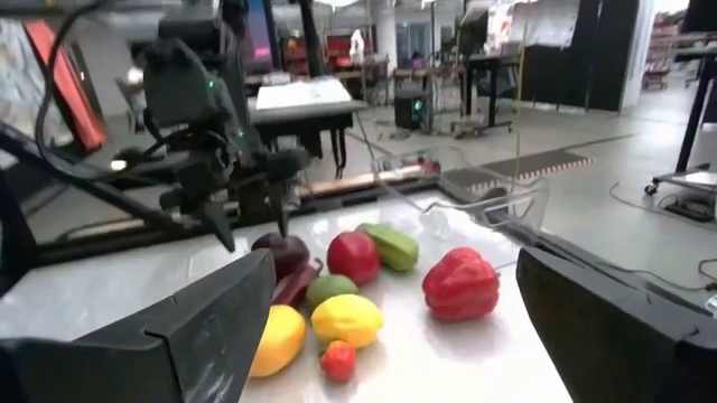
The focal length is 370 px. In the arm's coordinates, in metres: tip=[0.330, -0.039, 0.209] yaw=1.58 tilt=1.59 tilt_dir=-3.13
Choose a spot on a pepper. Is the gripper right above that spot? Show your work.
Pepper: at (462, 279)
Going straight down, the gripper lands: below the picture
Offset right in the picture ≈ 0.078 m
Offset up in the picture ≈ 0.230 m
Picture right, in the arm's axes = (cos(yaw), sin(yaw)) = (cos(1.58), sin(1.58)) = (-0.009, 1.000)
Picture up, in the arm's axes = (-sin(yaw), cos(yaw)) = (-1.000, -0.009)
Move = offset right × picture right + offset up × picture up = 0.078 × (-0.009, 1.000) + 0.230 × (-1.000, -0.009) = (-0.231, 0.076) m
Target = tip + move = (0.330, -0.039) + (-0.231, 0.076) = (0.099, 0.037) m
Length of the move = √((-0.231)² + 0.076²) = 0.243 m
Lined up (within 0.02 m)? 0.243 ≥ 0.02, so no
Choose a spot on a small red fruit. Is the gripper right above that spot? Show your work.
Small red fruit: at (340, 354)
Going straight down, the gripper lands: below the picture
Offset right in the picture ≈ -0.046 m
Offset up in the picture ≈ 0.168 m
Picture right, in the arm's axes = (cos(yaw), sin(yaw)) = (cos(1.58), sin(1.58)) = (-0.009, 1.000)
Picture up, in the arm's axes = (-sin(yaw), cos(yaw)) = (-1.000, -0.009)
Move = offset right × picture right + offset up × picture up = -0.046 × (-0.009, 1.000) + 0.168 × (-1.000, -0.009) = (-0.168, -0.048) m
Target = tip + move = (0.330, -0.039) + (-0.168, -0.048) = (0.162, -0.087) m
Length of the move = √((-0.168)² + (-0.048)²) = 0.175 m
Lined up (within 0.02 m)? 0.175 ≥ 0.02, so no
